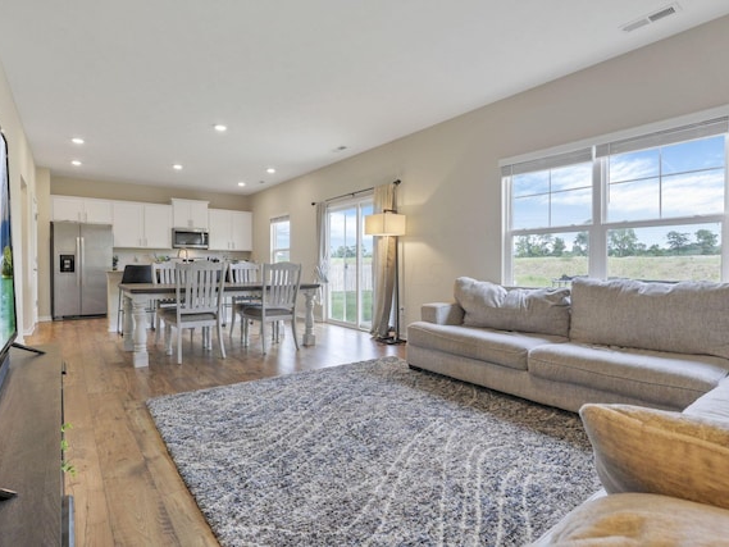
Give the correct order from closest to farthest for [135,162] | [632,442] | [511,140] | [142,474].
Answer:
[632,442] → [142,474] → [511,140] → [135,162]

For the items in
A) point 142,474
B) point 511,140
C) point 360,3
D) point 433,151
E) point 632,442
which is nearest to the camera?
point 632,442

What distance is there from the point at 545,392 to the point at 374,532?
1.62 m

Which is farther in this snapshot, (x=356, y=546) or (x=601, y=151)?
(x=601, y=151)

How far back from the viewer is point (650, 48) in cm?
297

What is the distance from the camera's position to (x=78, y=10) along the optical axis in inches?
99.1

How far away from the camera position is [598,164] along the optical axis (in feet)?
10.8

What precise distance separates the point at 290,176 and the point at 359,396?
5190mm

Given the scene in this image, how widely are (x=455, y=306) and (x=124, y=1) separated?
3263mm

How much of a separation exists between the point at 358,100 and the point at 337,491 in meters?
3.41

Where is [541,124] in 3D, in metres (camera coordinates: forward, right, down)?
(3.64, 1.59, -1.34)

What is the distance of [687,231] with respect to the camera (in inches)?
114

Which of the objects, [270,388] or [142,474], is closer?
[142,474]

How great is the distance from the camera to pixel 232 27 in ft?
8.91

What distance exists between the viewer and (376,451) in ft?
6.80

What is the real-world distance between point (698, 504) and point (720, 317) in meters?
2.45

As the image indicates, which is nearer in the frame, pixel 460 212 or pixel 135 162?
pixel 460 212

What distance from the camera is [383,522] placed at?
4.97ft

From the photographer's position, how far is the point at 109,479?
181cm

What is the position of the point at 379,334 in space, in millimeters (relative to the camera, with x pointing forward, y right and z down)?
(5174, 196, 789)

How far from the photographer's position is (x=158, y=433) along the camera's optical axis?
2.28 m

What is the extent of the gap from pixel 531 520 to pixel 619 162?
2840mm

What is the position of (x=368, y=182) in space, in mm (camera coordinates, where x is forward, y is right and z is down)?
(5606, 52, -1267)
